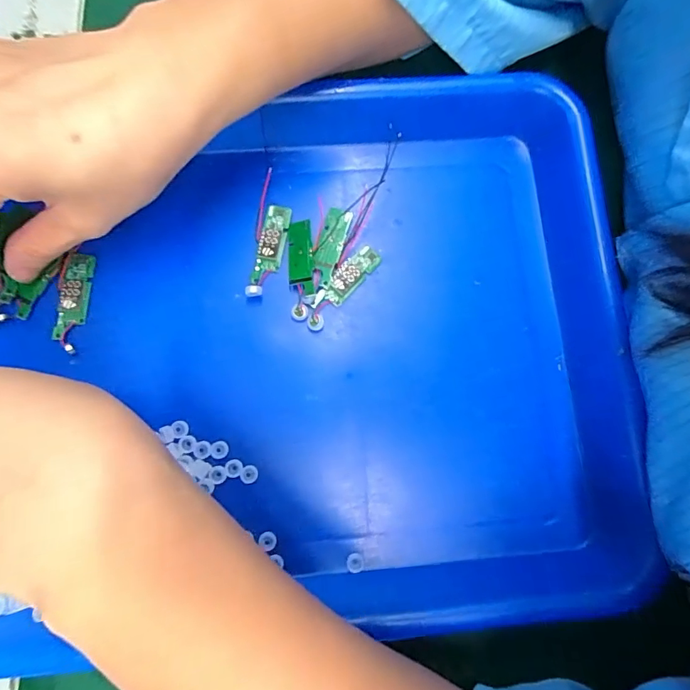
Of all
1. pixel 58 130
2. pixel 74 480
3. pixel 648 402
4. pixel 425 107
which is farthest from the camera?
pixel 425 107

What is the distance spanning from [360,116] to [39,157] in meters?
0.145

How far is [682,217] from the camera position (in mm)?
172

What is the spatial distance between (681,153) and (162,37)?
0.201 m

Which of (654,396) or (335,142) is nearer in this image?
(654,396)

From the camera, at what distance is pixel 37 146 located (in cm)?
15.1

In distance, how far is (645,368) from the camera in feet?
0.582

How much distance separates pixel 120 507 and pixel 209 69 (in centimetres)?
15.7

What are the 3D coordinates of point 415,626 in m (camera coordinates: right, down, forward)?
(0.028, 0.111, 0.176)

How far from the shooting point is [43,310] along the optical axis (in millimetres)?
213

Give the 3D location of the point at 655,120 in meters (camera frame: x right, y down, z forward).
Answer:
(0.129, -0.093, 0.187)

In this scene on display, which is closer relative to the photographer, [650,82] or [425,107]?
[650,82]

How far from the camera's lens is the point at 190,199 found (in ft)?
0.744

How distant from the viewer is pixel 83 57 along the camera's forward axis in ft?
0.523

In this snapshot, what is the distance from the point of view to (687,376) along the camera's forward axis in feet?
0.521

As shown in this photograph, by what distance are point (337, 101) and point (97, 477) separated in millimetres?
194

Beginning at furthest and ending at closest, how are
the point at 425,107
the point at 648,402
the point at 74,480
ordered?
the point at 425,107 → the point at 648,402 → the point at 74,480

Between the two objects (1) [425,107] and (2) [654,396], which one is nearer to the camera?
(2) [654,396]

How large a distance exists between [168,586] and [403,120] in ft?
0.745

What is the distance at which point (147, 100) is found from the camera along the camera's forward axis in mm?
162

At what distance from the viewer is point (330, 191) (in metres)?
0.235

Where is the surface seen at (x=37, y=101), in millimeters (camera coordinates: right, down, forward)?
(-104, -82, 152)

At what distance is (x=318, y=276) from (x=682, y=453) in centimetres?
16.2
